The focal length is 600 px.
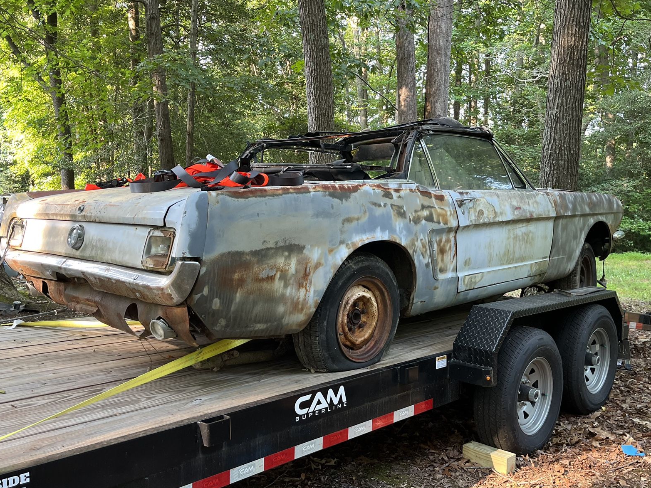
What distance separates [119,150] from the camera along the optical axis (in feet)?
62.2

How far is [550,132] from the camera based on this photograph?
7152mm

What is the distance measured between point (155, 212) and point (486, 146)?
3043 millimetres

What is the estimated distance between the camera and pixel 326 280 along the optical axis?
3.02 m

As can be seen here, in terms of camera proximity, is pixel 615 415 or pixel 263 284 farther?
pixel 615 415

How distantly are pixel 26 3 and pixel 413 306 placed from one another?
1478 cm

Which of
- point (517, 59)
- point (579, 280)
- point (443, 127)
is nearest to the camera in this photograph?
point (443, 127)

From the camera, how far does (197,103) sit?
1822 centimetres

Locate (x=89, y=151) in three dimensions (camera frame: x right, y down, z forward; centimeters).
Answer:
(-712, -280, 1825)

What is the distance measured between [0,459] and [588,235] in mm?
5357

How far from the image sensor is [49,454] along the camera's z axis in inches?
78.1

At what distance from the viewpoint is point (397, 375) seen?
3.26 m

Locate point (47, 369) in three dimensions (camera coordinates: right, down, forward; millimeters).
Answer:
(-1473, 665, 3177)

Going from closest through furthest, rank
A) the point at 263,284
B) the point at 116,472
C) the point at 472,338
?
1. the point at 116,472
2. the point at 263,284
3. the point at 472,338

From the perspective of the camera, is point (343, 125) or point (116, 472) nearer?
point (116, 472)

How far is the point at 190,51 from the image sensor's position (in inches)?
618

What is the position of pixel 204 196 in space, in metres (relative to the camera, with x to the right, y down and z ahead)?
(-0.51, -0.20, 2.54)

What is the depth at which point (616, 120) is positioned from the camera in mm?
21241

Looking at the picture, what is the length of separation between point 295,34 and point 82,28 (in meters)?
6.56

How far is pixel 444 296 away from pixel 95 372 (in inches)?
84.7

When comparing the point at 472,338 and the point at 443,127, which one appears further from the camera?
the point at 443,127

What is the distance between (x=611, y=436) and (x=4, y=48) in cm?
2128

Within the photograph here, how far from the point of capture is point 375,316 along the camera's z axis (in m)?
3.44
